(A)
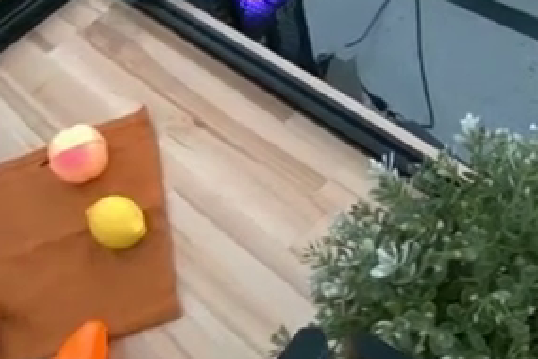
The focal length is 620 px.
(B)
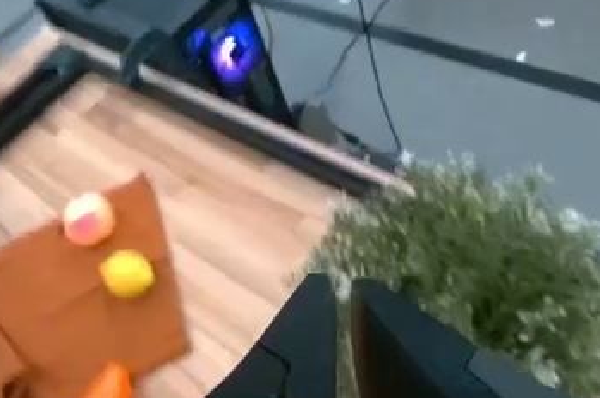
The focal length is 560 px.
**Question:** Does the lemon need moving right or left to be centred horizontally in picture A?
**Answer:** right

